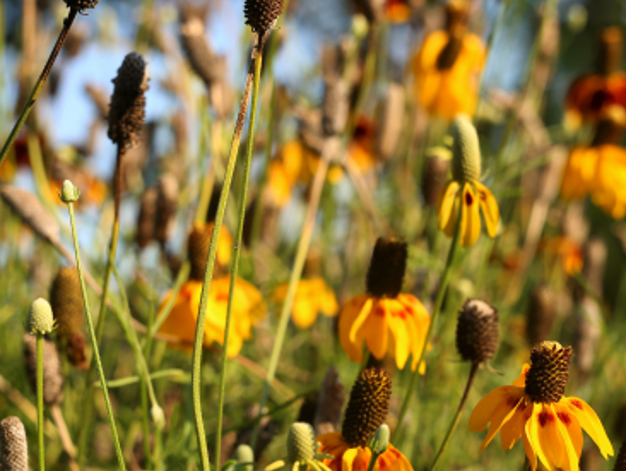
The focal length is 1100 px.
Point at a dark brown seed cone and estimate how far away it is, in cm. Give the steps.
Location: (127, 103)
Opposite edges: (122, 149), (134, 52)
Size in pixels = √((134 − 122)² + (149 − 52)²) = 98 px
Physical size ≈ 2.7 cm
Depth = focal length × physical size / size in pixels = 1100 × 2.7 / 98 = 30.3 cm
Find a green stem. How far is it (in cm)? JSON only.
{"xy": [238, 256], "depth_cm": 28.3}
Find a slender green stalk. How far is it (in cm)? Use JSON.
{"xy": [197, 353], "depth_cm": 26.2}
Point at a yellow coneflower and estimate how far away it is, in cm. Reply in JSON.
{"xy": [358, 461], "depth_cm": 31.4}
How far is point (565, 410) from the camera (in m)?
0.306
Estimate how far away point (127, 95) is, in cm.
30.4
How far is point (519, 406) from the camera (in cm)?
30.7
